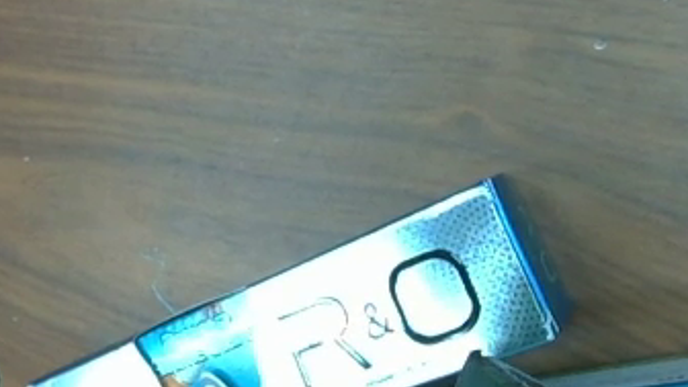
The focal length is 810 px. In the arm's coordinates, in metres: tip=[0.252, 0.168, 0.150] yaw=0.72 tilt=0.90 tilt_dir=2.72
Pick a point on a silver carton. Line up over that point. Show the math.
Silver carton: pixel (299, 353)
Going straight down, the gripper lands at: (386, 307)
Offset right in the image ≈ -0.027 m
Offset up in the image ≈ -0.016 m
Image right, in the arm's axes = (cos(yaw), sin(yaw)) = (cos(0.72), sin(0.72)) = (0.752, 0.659)
Image up, in the arm's axes = (-sin(yaw), cos(yaw)) = (-0.659, 0.752)
Move = offset right × image right + offset up × image up = -0.027 × (0.752, 0.659) + (-0.016) × (-0.659, 0.752) = (-0.010, -0.030) m
New position = tip + move = (0.252, 0.168) + (-0.010, -0.030) = (0.242, 0.138) m
Distance to move = √((-0.010)² + (-0.030)²) = 0.032 m
Already lined up (within 0.02 m)? 0.032 ≥ 0.02, so no
